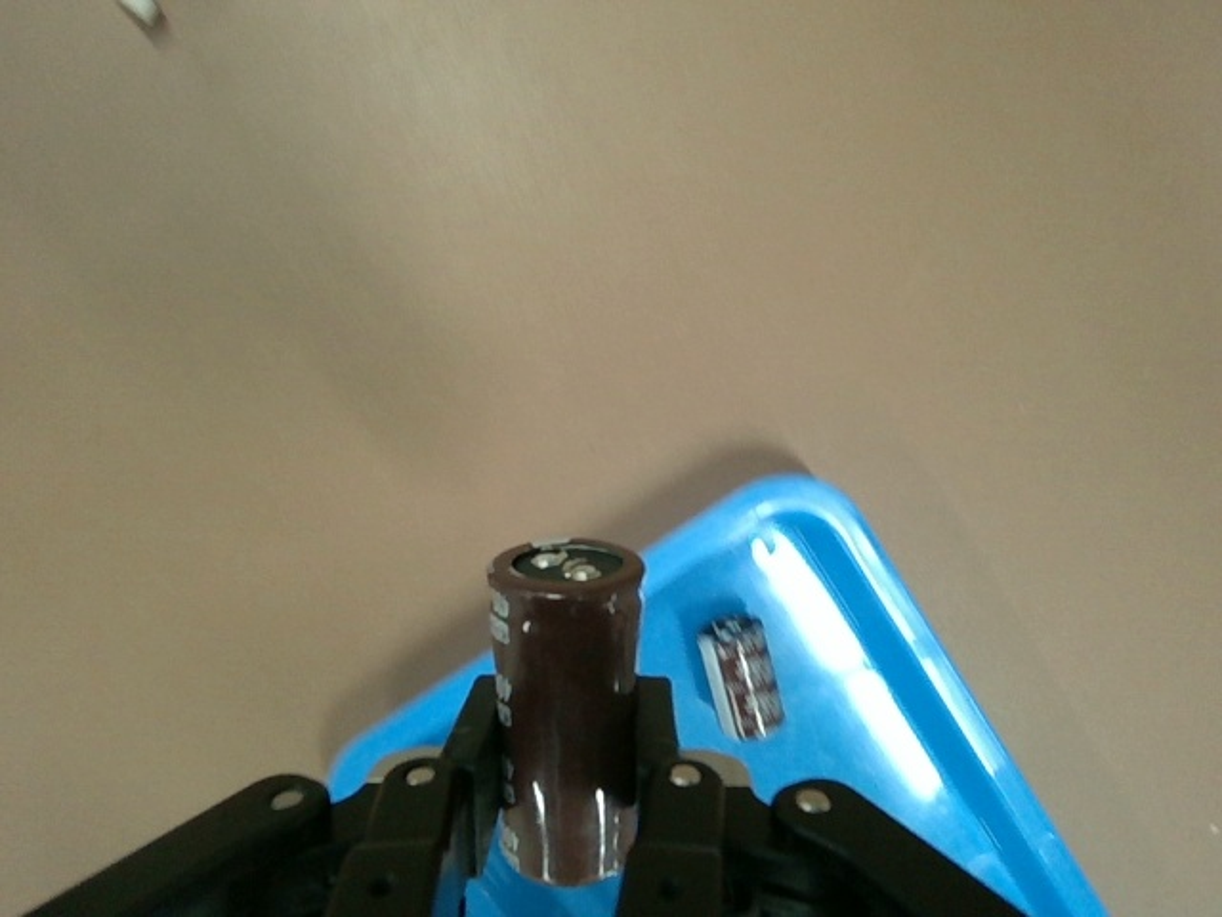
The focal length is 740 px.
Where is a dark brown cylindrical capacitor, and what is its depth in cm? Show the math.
Pixel: (566, 669)
Edge pixels: (497, 712), (634, 712)
Apparent size = 634 − 497 = 137 px
Actual size ≈ 2.6 cm
Depth = focal length × actual size / apparent size = 740 × 2.6 / 137 = 14.0 cm
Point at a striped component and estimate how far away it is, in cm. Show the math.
Pixel: (741, 675)
Edge pixels: (725, 615), (759, 740)
Apparent size = √((759 − 725)² + (740 − 615)²) = 130 px
Actual size ≈ 5.5 cm
Depth = focal length × actual size / apparent size = 740 × 5.5 / 130 = 31.3 cm
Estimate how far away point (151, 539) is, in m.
0.328
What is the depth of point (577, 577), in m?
0.133
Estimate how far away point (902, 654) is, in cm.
32.4
